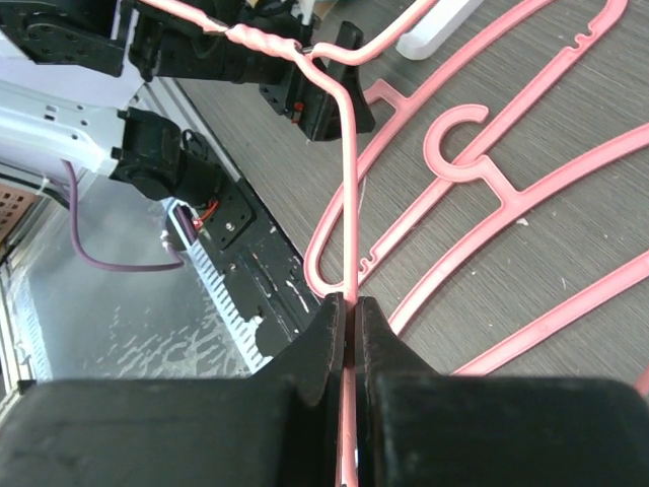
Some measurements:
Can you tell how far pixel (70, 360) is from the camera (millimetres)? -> 736 mm
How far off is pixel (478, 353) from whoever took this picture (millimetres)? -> 373 mm
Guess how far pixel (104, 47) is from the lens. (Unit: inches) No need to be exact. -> 12 in
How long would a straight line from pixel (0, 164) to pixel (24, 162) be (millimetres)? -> 33 mm
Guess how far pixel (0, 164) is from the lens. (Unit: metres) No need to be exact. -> 0.77 m
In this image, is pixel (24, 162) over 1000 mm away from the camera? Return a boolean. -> False
